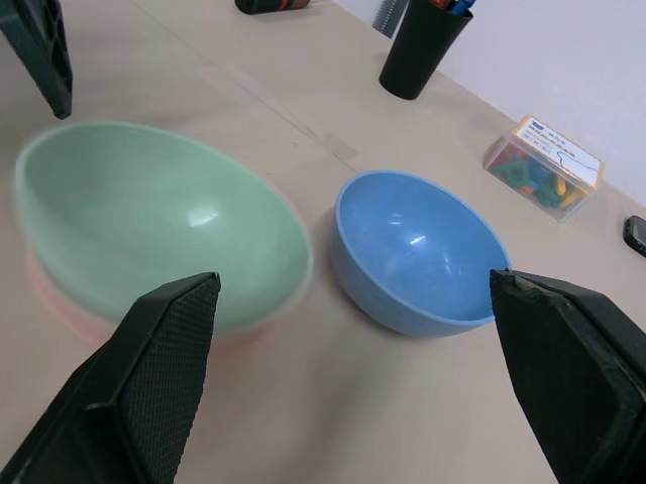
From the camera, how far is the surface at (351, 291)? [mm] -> 245
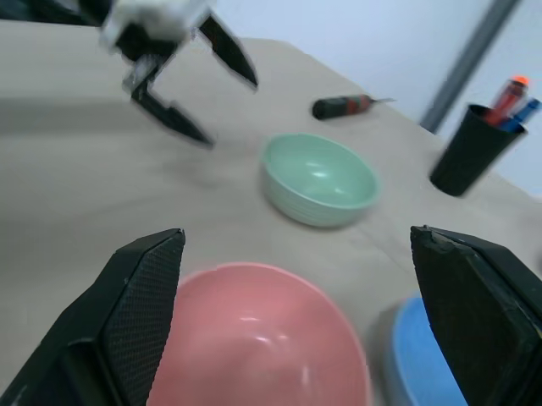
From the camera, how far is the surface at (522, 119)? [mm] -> 425
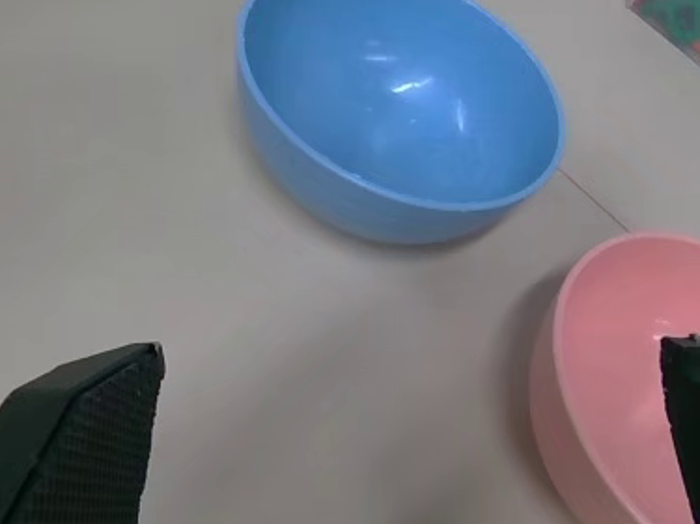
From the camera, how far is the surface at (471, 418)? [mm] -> 272
